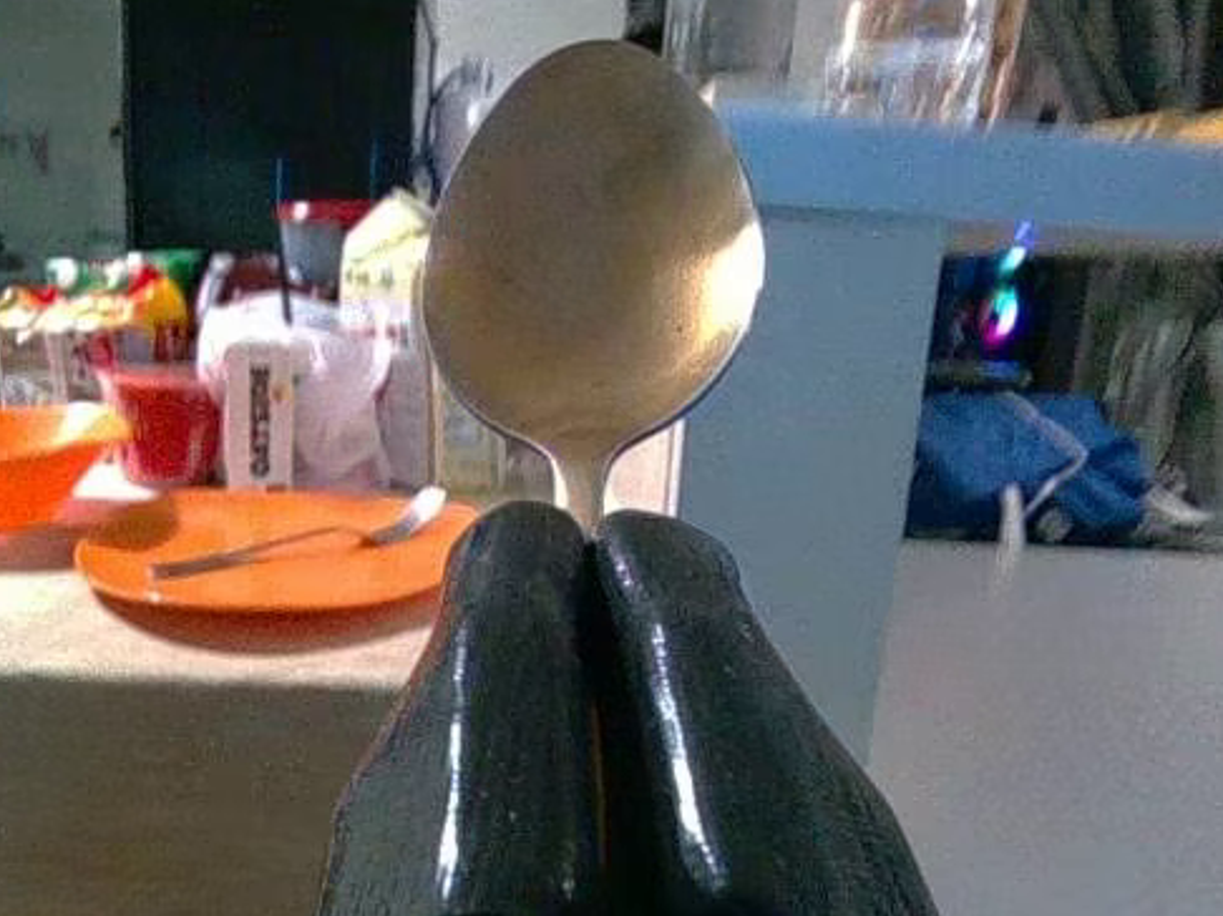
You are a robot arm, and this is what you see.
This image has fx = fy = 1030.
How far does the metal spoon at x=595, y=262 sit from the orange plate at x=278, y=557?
Approximately 0.464 metres.
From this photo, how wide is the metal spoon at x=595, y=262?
Approximately 0.046 metres.
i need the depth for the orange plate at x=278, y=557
Approximately 0.570 metres.
